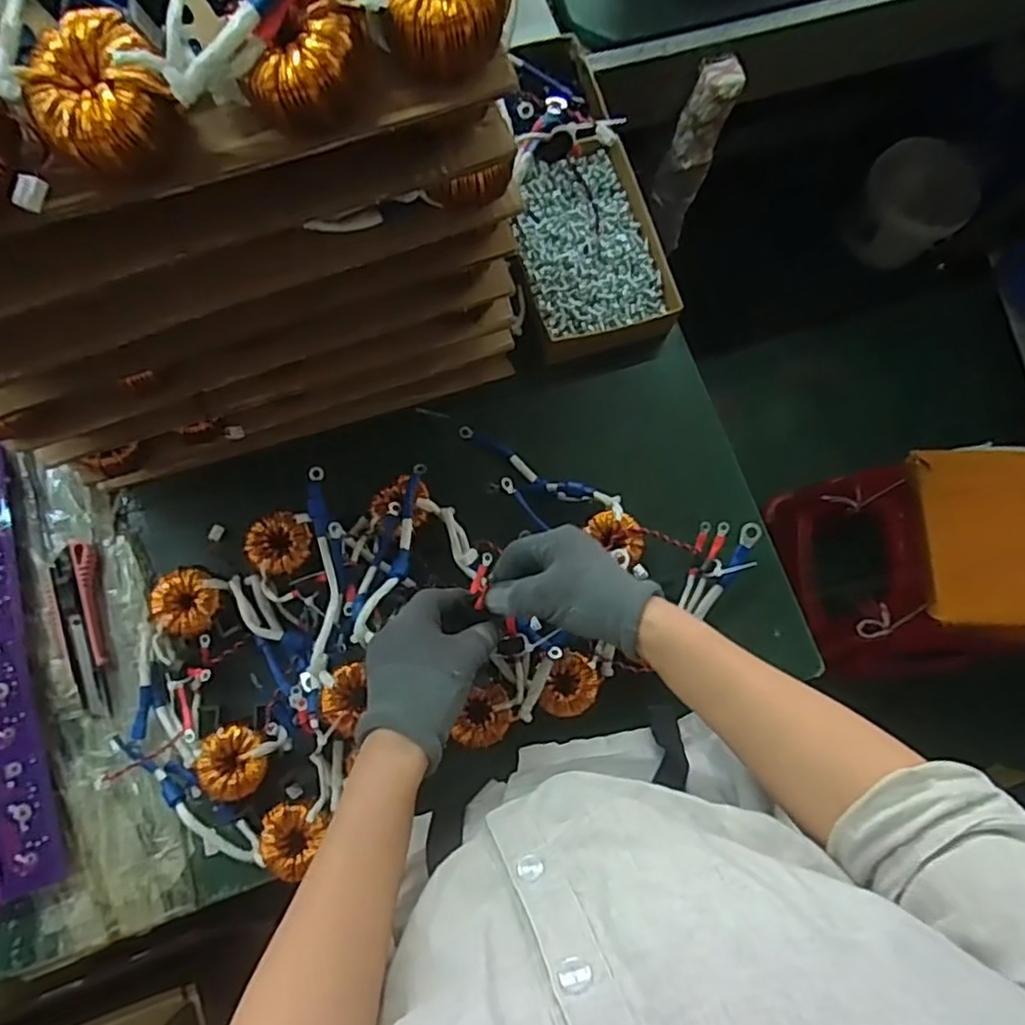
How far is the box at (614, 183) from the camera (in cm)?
68.4
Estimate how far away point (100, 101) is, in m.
0.275
